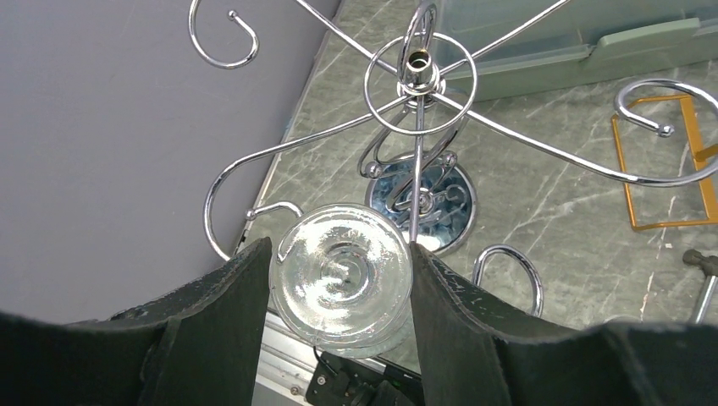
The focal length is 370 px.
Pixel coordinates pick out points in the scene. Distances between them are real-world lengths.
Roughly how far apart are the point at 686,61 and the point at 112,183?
0.660 m

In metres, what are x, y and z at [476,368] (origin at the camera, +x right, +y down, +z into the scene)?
(0.020, 0.028, 0.062)

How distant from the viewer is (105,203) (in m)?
0.323

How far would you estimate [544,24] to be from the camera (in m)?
0.356

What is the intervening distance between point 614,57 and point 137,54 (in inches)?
18.16

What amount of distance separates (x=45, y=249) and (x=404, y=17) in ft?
1.714

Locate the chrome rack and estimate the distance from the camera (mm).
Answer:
[419,71], 165 mm

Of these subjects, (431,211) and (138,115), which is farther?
(431,211)

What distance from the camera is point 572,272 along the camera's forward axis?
448 mm

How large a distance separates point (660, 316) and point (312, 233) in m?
0.483

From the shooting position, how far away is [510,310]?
0.080 m

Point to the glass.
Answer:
[343,275]

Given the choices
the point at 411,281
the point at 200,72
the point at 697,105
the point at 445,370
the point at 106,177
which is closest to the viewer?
the point at 445,370

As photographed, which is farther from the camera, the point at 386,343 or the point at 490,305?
the point at 386,343

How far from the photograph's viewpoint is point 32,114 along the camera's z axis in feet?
0.809

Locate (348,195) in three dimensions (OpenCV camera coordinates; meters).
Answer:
(-0.013, -0.013, 0.511)

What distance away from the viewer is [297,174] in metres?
0.530

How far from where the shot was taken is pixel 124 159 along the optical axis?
326 mm

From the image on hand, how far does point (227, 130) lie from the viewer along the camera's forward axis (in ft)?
1.477
